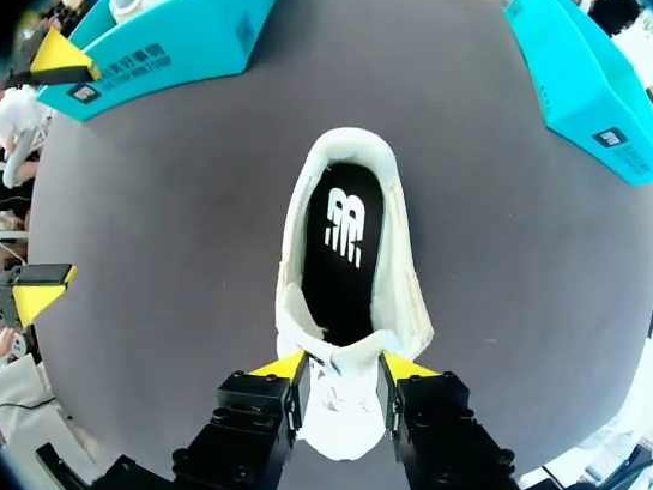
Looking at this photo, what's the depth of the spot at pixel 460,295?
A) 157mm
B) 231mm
B
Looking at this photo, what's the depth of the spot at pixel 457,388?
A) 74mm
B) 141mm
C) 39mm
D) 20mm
A
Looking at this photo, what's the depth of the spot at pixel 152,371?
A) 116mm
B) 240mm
B
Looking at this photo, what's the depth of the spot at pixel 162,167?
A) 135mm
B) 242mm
B
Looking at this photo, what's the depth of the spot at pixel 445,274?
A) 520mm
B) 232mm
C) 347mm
B
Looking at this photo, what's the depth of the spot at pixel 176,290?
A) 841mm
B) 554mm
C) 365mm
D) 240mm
D
